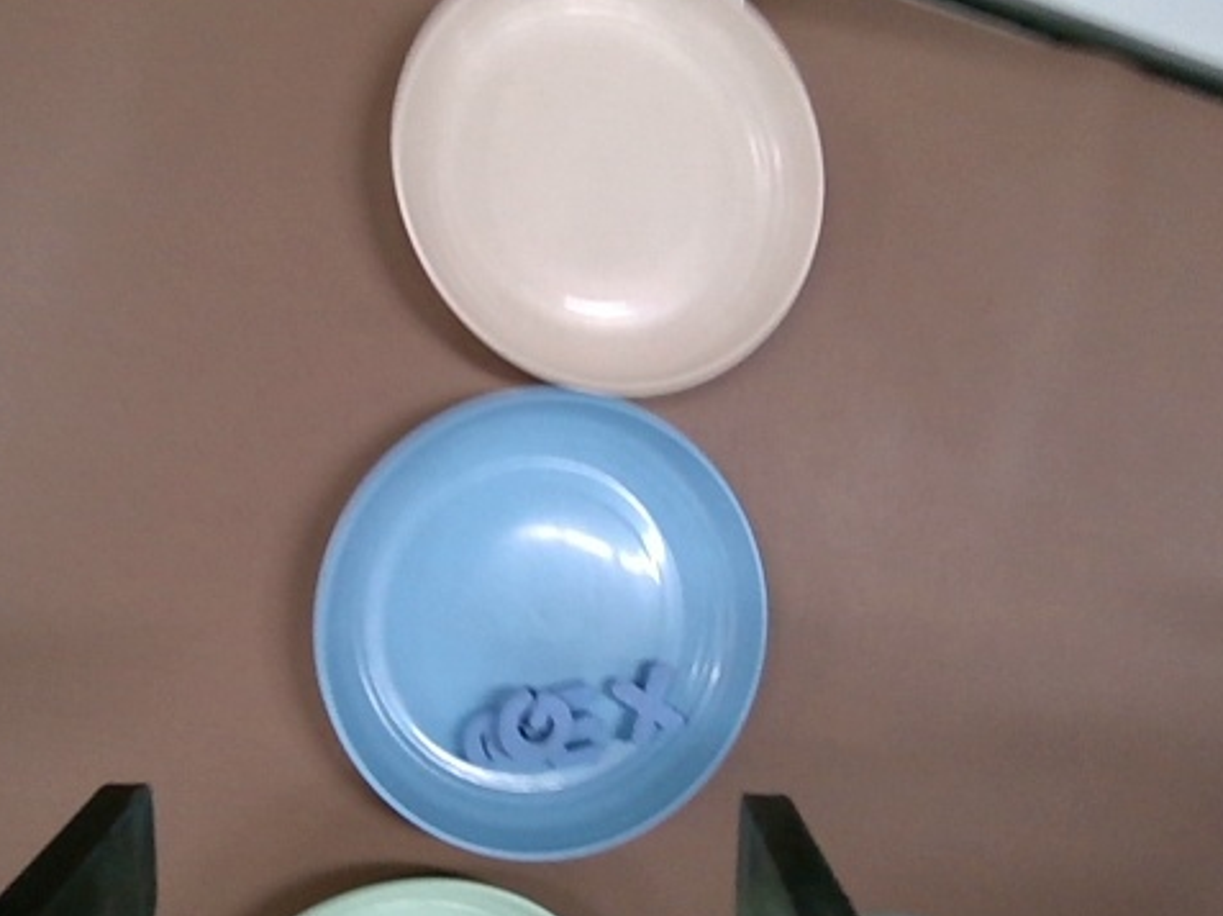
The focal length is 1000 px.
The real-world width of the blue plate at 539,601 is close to 19.6 cm.
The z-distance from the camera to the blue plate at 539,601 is 43.8 cm.
